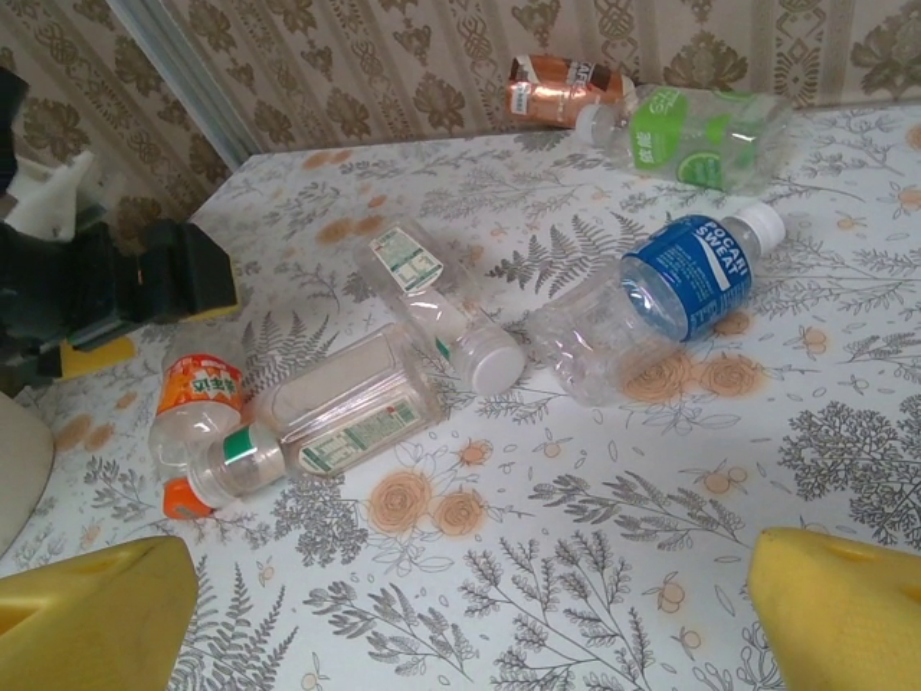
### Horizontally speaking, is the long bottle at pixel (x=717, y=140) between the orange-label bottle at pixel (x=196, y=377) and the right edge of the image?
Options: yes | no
yes

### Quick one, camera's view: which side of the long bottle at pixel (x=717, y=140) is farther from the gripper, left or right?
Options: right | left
right

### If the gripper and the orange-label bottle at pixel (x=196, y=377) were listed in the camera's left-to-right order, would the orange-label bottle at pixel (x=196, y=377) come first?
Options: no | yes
yes

